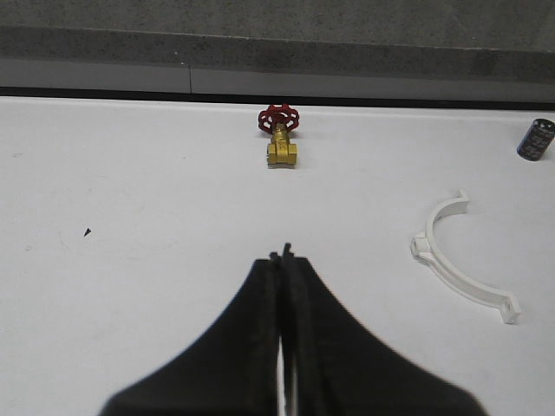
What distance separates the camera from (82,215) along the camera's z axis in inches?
16.99

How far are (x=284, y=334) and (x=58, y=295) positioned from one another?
321 millimetres

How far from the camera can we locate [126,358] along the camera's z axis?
0.332 meters

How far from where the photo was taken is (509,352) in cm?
35.9

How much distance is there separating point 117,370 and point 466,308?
0.299 meters

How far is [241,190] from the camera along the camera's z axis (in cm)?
47.5

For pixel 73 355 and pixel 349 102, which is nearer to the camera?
pixel 73 355

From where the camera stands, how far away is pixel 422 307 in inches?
15.13

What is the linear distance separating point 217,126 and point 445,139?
30.3 centimetres

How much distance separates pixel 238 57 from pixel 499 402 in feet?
1.496

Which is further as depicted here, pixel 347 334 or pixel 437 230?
pixel 437 230

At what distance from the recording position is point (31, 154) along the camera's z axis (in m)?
0.490

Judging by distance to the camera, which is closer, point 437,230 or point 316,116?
point 437,230

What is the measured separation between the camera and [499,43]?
0.572 metres

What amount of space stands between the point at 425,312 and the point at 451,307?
26 millimetres

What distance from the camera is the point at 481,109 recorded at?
0.629 meters

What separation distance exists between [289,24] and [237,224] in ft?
0.948

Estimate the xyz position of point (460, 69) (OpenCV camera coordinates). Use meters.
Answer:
(0.244, -0.160, 0.576)

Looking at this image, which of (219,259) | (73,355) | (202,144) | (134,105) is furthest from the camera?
(134,105)

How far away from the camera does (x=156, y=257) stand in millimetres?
401

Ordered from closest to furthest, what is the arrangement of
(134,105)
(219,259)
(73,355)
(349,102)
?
(73,355) → (219,259) → (134,105) → (349,102)

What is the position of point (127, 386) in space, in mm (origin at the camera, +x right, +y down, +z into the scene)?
(-112, 146, 317)

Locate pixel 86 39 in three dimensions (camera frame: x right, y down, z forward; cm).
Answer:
(-23.1, -18.0, 51.7)
